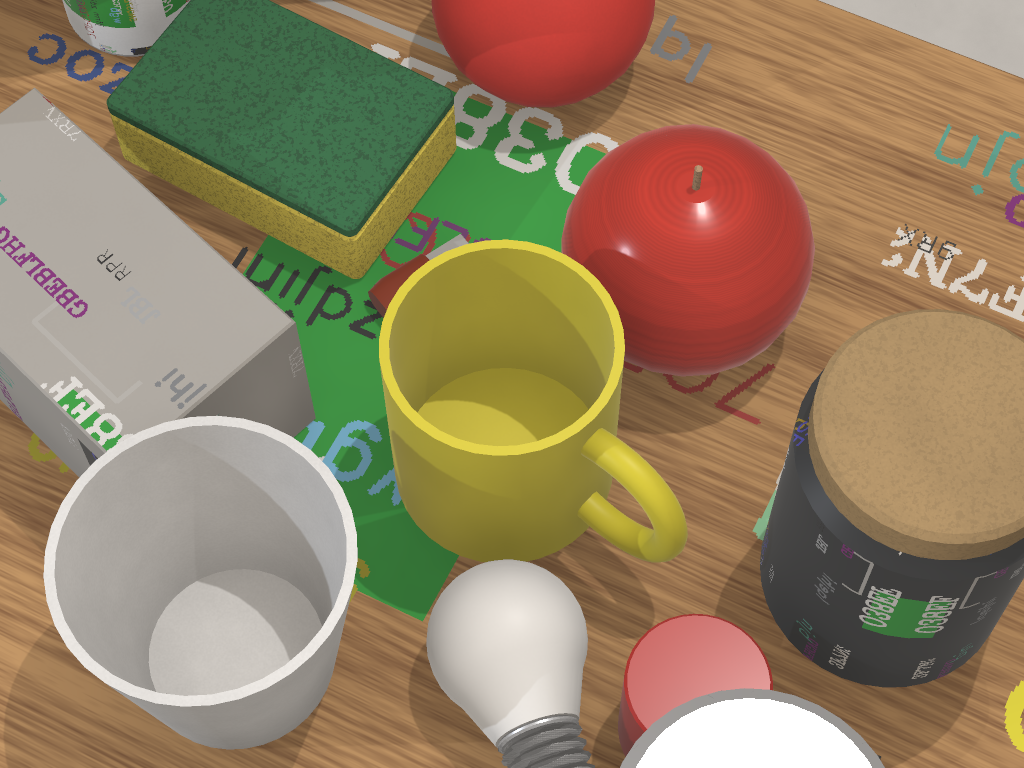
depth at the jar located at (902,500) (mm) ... 518
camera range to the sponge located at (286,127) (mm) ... 670
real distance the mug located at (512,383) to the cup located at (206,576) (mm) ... 119
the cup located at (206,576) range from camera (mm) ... 627
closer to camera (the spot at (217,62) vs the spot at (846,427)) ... spot at (846,427)
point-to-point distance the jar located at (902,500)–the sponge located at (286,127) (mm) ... 263
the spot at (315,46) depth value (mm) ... 686
